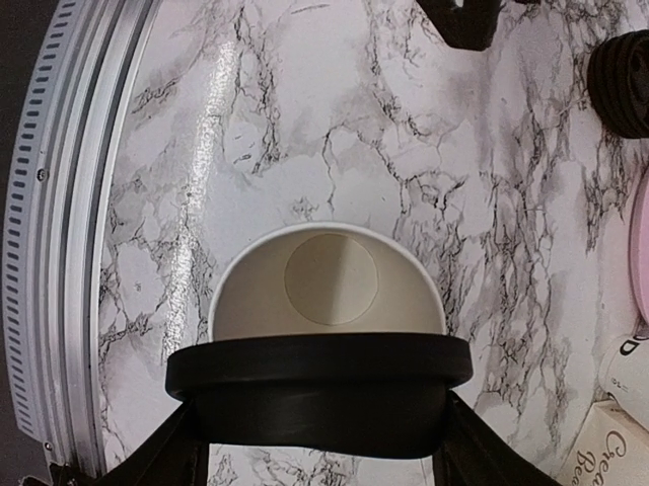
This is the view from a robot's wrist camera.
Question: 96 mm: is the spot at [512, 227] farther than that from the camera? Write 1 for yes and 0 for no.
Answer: 1

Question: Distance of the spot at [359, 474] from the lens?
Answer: about 25 cm

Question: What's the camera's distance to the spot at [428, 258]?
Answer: about 23 cm

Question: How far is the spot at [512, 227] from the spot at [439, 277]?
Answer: about 7 cm

